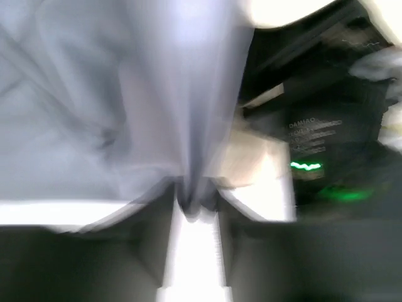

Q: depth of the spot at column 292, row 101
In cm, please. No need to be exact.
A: ~14 centimeters
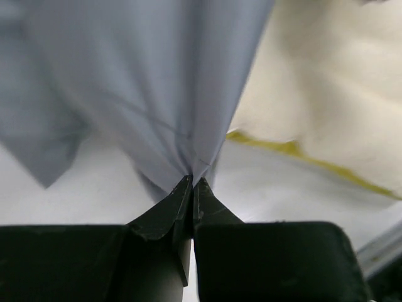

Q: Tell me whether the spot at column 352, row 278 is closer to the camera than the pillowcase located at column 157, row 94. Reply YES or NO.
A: YES
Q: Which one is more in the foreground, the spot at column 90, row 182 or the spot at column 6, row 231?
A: The spot at column 6, row 231
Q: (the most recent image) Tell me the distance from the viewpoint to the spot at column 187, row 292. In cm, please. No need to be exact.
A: ~9 centimeters
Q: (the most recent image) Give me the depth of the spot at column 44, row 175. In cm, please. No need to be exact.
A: ~30 centimeters
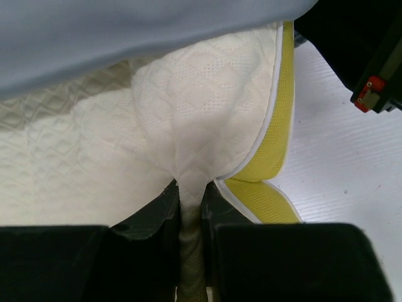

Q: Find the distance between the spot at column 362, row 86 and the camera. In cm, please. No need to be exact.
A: ~12 centimeters
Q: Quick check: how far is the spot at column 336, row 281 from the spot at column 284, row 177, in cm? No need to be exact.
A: ~24 centimeters
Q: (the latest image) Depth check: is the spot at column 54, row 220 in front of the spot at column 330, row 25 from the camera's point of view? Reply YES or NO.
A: NO
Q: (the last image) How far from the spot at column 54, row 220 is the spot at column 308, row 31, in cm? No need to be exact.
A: ~32 centimeters
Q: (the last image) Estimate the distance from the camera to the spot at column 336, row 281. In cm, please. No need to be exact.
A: ~3 centimeters
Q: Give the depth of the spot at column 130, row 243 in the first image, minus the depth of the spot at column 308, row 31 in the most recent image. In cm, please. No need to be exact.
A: -11 centimeters
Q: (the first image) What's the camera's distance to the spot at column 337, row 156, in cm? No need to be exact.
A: ~14 centimeters
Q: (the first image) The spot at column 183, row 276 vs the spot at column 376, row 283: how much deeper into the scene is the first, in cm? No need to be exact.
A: ~32 centimeters
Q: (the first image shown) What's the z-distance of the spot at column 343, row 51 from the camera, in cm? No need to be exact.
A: ~12 centimeters
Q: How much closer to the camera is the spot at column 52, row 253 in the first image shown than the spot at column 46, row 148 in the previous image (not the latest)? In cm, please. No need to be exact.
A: 27 centimeters
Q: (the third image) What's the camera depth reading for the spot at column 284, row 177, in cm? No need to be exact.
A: ~26 centimeters
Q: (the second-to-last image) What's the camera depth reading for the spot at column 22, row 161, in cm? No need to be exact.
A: ~29 centimeters
